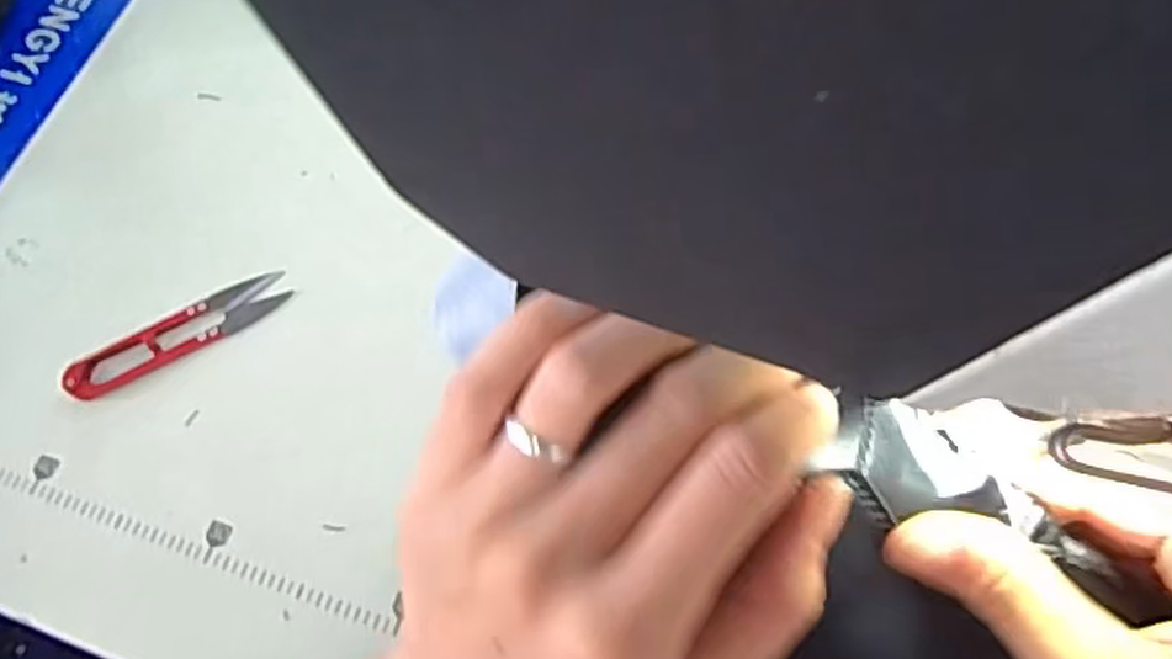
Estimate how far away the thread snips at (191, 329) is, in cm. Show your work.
Endpoints: (59, 384), (284, 274)
Actual span ≈ 13.5 cm
Apparent span = √((284 - 59)² + (384 - 274)²) = 250 px
Focal length ≈ 860 px
Depth = focal length × actual span / apparent span = 860 × 13.5 / 250 = 46.4 cm
